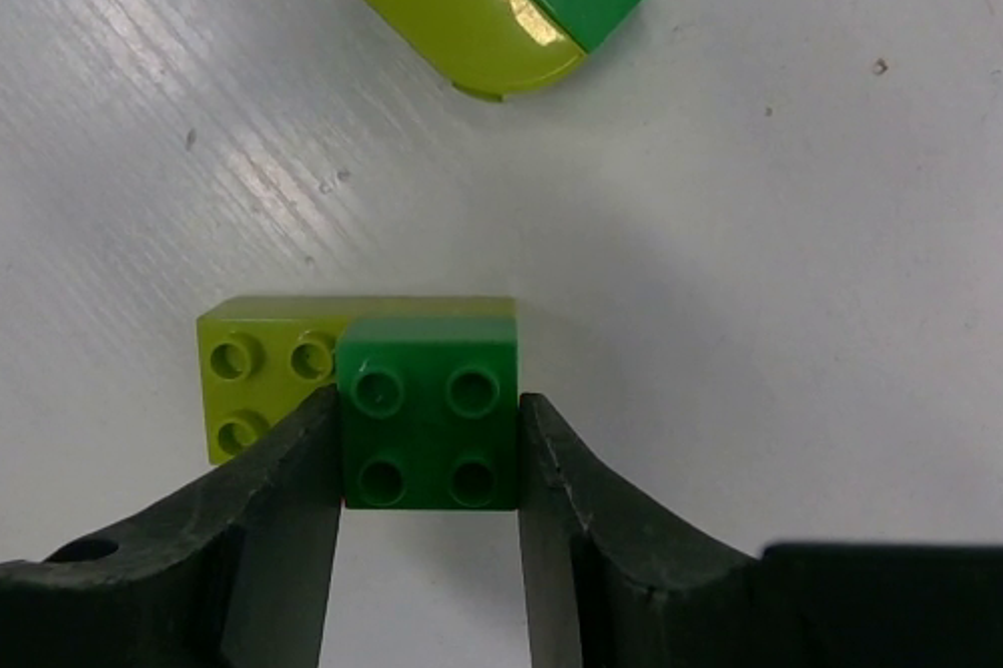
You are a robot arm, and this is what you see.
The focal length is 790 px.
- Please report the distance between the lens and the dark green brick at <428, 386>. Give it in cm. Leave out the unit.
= 13.4
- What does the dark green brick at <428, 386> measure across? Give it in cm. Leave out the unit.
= 3.0
